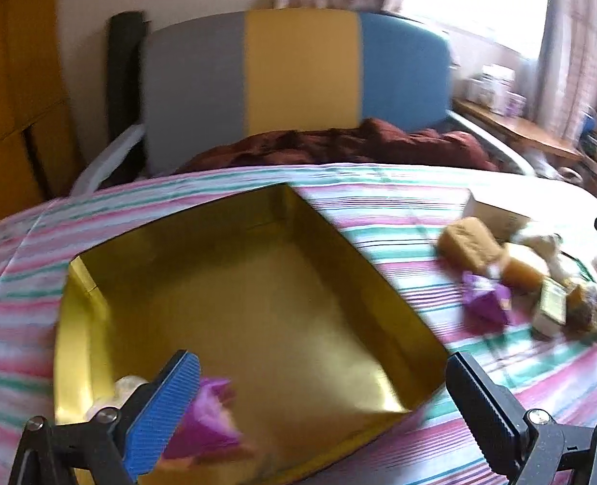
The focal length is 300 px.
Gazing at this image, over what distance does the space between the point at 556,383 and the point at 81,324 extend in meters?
0.47

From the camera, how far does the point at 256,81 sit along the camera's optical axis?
86.2 centimetres

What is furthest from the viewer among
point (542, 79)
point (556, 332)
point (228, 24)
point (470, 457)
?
point (542, 79)

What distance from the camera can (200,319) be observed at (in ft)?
0.86

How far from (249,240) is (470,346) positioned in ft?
0.86

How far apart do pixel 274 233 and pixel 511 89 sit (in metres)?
1.71

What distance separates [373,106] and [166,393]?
3.419 ft

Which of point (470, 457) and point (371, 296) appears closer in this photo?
point (470, 457)

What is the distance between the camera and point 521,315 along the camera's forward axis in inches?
9.82

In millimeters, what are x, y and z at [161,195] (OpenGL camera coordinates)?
(-224, 79, -445)

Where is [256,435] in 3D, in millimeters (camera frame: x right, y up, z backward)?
(-33, -137, -179)

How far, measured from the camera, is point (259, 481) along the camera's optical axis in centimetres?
15.1

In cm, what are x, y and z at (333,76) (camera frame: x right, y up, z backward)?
(10.4, 55.8, -87.5)

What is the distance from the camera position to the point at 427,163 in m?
0.63

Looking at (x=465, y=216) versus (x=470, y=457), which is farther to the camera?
(x=465, y=216)

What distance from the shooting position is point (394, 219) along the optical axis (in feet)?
1.25

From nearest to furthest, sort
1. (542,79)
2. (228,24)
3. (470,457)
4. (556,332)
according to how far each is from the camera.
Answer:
(470,457) → (556,332) → (228,24) → (542,79)

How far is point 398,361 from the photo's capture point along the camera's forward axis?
22.2 cm

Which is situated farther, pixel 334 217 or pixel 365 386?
pixel 334 217

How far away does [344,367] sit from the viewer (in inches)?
8.73

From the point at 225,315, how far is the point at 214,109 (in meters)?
0.83

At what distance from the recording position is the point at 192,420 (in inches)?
5.88

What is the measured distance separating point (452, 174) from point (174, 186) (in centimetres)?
51.3
